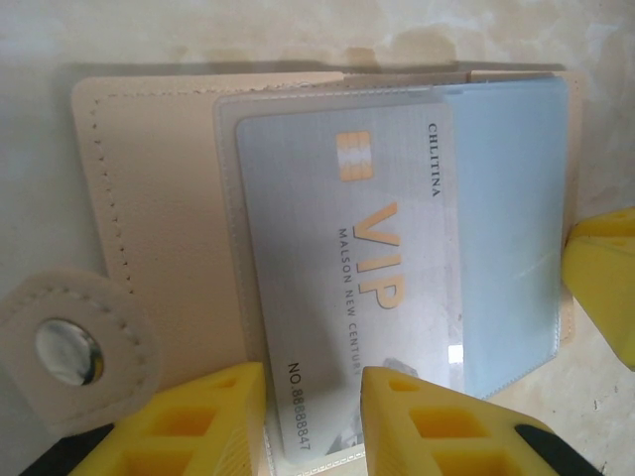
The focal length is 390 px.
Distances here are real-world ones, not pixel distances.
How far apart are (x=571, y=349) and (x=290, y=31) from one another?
0.548ft

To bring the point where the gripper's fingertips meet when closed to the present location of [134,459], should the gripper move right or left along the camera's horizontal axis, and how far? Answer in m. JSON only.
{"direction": "left", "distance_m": 0.027}

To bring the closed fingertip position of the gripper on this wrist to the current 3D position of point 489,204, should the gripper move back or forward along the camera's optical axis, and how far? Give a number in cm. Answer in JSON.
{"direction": "forward", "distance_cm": 2.2}

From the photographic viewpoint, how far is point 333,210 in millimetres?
93

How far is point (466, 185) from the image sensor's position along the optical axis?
110 mm

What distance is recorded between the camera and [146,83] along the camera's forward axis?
0.08 m

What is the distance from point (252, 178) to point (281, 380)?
4.8cm

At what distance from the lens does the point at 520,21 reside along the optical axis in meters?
0.13

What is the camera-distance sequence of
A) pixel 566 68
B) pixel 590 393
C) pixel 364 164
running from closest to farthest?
pixel 364 164
pixel 566 68
pixel 590 393

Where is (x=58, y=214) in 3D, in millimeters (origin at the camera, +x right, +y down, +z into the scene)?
(-49, -5, 75)

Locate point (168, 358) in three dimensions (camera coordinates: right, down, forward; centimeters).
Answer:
(-3.1, 2.6, 8.5)

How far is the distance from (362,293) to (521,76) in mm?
96

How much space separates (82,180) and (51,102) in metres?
0.01

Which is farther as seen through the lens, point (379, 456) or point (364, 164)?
point (364, 164)

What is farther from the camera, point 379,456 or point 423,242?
point 423,242

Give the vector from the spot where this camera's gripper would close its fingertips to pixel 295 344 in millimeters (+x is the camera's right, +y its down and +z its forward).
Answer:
(-5, -10, 0)

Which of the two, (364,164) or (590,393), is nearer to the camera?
(364,164)

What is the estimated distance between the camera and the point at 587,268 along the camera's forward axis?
0.419 feet

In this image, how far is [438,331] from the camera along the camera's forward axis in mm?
112

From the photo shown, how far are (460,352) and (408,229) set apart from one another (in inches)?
1.77

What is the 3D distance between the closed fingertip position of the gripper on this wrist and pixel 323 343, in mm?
10

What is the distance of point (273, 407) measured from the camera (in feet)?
0.31

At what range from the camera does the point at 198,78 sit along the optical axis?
0.276 feet

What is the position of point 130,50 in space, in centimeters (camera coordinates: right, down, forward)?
(-3.6, -3.8, 7.8)

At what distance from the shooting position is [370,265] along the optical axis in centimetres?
9.9

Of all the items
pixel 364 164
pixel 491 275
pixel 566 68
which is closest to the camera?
pixel 364 164
